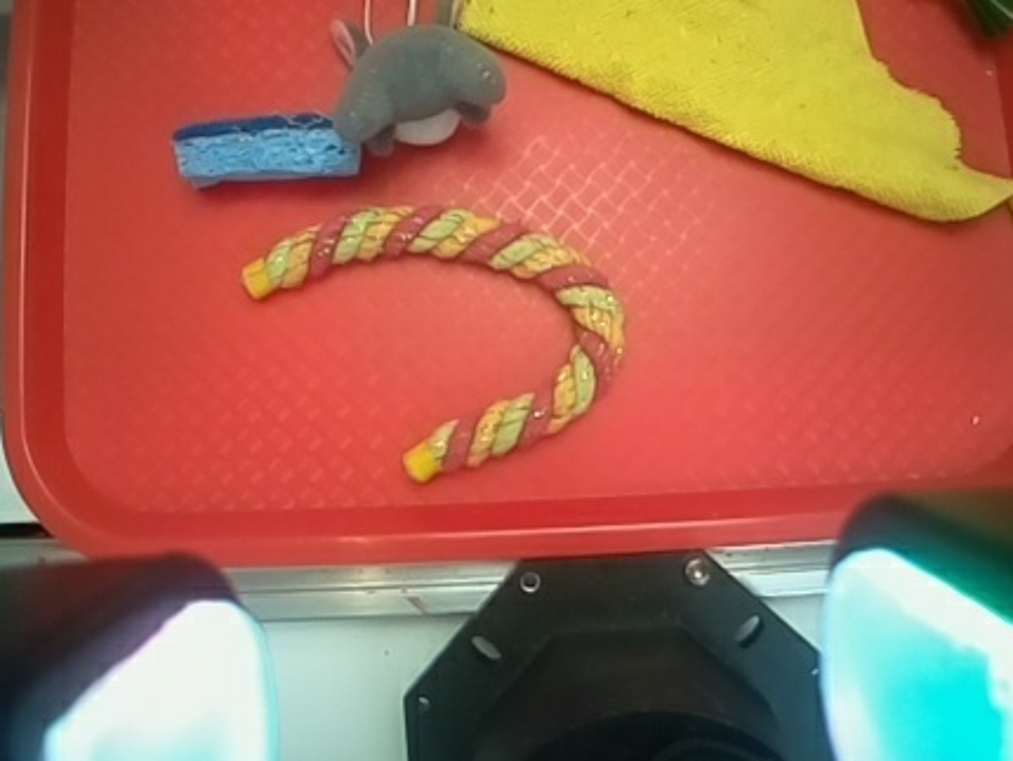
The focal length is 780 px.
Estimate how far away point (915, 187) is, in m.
0.280
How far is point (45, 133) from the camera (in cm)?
28.9
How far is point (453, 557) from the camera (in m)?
0.265
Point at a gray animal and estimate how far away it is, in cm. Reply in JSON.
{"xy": [418, 83], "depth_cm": 25.4}
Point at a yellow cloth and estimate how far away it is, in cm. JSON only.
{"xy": [743, 62], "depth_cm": 28.6}
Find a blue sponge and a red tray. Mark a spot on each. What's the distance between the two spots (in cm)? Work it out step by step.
Blue sponge: pixel (265, 149), depth ≈ 27.4 cm
Red tray: pixel (97, 467), depth ≈ 28.1 cm
Offset across the image ≈ 13.3 cm
Depth offset = 28.1 − 27.4 = 0.7 cm
Straight-line distance = √(offset across the image² + depth offset²) = √(13.3² + 0.7²) = 13.3 cm
